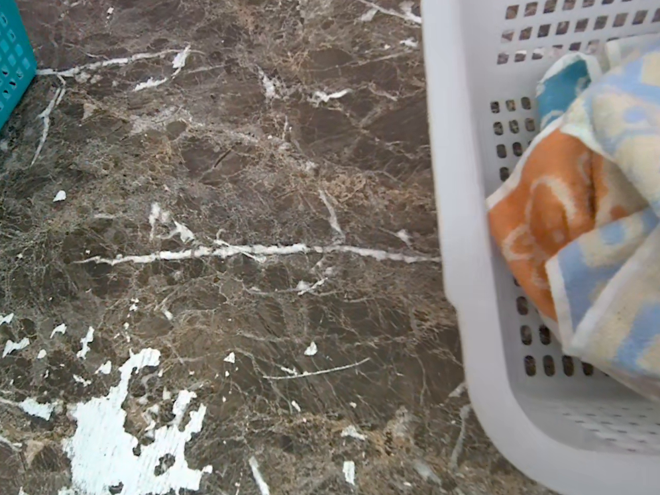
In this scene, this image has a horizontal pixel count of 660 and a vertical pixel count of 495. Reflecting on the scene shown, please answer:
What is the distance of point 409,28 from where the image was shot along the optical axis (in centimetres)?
34.9

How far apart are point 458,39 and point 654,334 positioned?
141mm

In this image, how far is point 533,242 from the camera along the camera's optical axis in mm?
252

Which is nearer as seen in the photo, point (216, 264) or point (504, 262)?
point (504, 262)

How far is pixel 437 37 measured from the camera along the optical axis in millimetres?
211

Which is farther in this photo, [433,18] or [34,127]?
[34,127]

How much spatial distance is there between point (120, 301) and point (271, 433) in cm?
13.7

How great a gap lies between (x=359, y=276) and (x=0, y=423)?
25.8cm

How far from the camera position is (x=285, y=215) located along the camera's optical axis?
1.006 ft

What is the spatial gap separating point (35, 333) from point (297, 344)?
0.190m

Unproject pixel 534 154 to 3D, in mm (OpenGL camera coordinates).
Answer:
(114, 48, -263)

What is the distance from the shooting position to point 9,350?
0.297 meters

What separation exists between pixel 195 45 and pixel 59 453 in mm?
305

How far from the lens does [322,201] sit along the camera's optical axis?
1.006 ft

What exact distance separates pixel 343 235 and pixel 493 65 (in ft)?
0.466

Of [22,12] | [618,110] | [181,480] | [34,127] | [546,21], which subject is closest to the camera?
[618,110]

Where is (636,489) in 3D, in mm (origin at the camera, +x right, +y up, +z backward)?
(94, -70, -140)

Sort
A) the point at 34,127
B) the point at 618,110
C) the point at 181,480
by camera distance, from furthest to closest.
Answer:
the point at 34,127 → the point at 181,480 → the point at 618,110

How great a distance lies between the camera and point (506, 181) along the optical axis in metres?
0.277

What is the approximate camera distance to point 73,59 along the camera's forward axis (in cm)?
38.6

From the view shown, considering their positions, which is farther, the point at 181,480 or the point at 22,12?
the point at 22,12

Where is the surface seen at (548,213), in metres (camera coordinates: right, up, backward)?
(0.115, 0.016, -0.247)

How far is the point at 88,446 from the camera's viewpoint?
0.268 m
